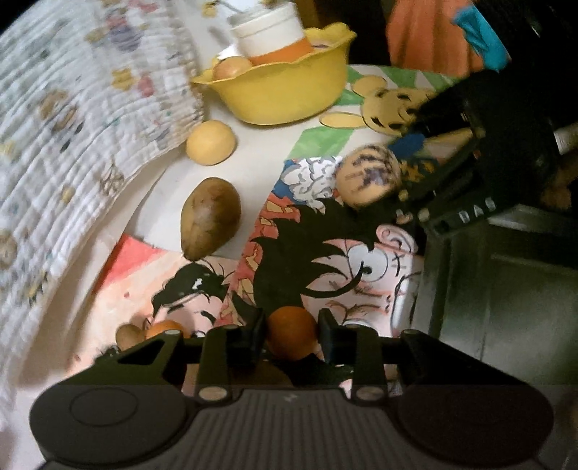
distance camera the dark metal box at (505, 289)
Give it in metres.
The camera is 0.140 metres from the dark metal box at (505, 289).
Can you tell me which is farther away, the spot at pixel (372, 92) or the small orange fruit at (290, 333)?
The spot at pixel (372, 92) is further away.
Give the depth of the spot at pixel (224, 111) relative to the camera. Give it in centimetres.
It's about 36.9 centimetres away.
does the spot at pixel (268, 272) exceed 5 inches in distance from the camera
yes
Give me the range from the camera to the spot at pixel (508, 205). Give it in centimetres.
Depth: 8.9 centimetres.
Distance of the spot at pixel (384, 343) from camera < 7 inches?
yes
